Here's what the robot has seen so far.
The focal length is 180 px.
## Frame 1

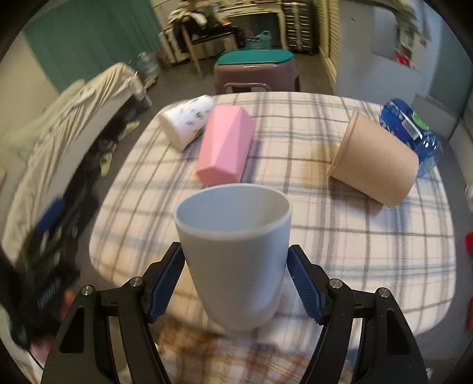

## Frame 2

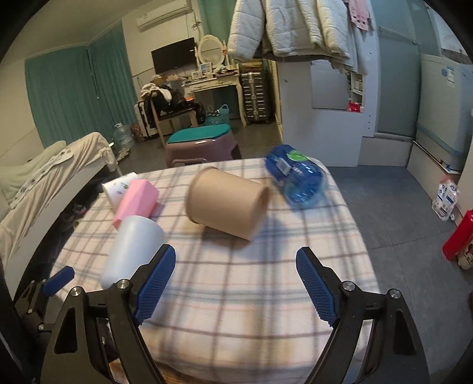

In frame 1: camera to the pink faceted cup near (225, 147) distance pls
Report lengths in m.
Maybe 0.193 m.
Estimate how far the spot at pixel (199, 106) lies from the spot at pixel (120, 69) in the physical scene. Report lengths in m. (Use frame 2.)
The distance is about 2.266 m.
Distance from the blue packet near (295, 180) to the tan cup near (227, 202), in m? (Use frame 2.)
It's about 0.107 m.
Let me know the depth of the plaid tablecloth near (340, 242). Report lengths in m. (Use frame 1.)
Its depth is about 0.166 m.
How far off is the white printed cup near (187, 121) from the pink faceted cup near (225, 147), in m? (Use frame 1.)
Looks like 0.094 m.
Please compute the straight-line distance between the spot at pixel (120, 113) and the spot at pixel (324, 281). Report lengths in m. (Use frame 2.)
That's roughly 3.879 m.
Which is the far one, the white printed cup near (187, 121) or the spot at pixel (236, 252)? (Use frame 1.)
I think the white printed cup near (187, 121).
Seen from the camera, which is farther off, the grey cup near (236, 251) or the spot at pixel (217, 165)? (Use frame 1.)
Looks like the spot at pixel (217, 165).
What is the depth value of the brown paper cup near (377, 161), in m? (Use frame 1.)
Roughly 0.128 m.
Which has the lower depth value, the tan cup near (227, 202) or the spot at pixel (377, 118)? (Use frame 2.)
I'd say the tan cup near (227, 202).
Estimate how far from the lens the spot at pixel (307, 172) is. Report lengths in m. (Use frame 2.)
About 0.245 m.
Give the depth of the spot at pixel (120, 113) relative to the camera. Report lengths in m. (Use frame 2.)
2.721 m.
